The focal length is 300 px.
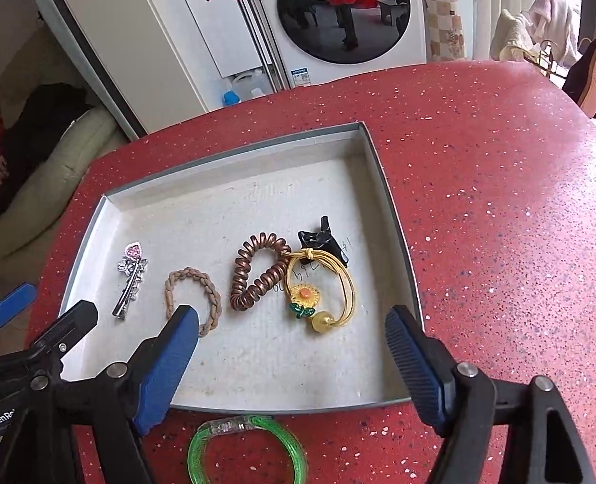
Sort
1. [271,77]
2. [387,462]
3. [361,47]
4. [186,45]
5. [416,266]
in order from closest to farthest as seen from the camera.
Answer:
[387,462] < [416,266] < [186,45] < [361,47] < [271,77]

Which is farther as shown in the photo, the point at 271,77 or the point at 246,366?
the point at 271,77

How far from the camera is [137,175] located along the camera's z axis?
0.353 meters

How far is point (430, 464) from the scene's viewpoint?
12.0 centimetres

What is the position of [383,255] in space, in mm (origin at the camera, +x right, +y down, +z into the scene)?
(58, 9, 196)

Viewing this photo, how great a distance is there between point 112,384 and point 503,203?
261 mm

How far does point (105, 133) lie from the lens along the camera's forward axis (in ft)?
2.747

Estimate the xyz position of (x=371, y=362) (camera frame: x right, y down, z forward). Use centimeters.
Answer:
(4.3, 7.1, 16.1)

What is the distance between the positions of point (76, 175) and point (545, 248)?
101.3 centimetres

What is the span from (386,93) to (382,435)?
33.4 centimetres

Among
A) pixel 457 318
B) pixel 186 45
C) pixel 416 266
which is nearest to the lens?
pixel 457 318

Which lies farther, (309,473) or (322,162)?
(322,162)

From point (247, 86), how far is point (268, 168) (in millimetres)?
1046

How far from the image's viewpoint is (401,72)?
12.86 inches

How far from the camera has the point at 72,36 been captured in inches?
22.22

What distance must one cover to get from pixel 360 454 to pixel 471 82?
398 millimetres

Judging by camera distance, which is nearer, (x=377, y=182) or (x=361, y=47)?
(x=377, y=182)

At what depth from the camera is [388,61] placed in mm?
994

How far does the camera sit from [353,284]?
19.1 cm

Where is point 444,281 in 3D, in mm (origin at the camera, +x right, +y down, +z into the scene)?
(97, 27, 179)

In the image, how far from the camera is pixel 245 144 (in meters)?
0.315

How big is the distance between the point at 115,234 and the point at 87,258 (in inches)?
1.91

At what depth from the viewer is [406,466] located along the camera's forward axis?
123mm
